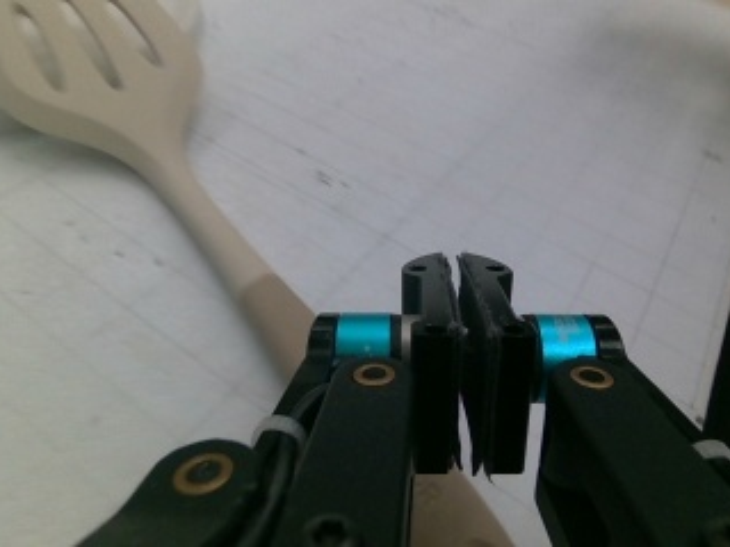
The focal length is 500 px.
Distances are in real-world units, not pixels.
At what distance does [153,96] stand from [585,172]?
0.194m

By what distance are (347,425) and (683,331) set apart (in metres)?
0.159

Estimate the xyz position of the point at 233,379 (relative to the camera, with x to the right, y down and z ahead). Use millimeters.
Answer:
(-39, 32, 151)

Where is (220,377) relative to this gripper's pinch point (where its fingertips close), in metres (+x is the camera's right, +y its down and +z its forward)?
(-0.062, 0.024, 0.040)

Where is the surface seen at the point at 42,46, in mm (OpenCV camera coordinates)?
(-133, -94, 215)

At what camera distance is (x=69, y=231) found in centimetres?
18.6

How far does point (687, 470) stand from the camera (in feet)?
0.167

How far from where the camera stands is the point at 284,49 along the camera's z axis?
28.1 centimetres

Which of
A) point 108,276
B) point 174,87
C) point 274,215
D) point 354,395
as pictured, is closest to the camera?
point 354,395

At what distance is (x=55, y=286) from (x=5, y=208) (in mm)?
46

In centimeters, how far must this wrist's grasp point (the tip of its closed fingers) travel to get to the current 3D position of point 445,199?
10.4

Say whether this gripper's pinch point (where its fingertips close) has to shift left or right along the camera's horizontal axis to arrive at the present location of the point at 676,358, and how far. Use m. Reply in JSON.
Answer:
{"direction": "right", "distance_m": 0.089}

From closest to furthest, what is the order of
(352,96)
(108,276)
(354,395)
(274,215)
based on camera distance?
(354,395) → (108,276) → (274,215) → (352,96)

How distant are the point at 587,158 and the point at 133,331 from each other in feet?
0.680

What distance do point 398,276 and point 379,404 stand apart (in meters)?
0.116

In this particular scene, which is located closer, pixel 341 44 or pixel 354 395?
pixel 354 395

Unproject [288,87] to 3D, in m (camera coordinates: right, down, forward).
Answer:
(-0.038, -0.095, 0.255)

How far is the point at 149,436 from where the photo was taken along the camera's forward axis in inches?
5.50

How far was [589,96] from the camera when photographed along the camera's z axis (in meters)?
0.269

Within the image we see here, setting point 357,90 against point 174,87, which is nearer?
point 174,87

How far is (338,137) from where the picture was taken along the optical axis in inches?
9.09

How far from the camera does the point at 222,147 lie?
222mm

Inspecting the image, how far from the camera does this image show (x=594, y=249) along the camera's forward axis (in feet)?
0.633

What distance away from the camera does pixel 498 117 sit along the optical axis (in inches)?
9.84

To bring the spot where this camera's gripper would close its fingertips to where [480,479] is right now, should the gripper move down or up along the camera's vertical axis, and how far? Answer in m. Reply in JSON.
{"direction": "down", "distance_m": 0.048}

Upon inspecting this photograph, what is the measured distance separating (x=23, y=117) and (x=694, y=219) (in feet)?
0.929

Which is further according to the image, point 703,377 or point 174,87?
point 174,87
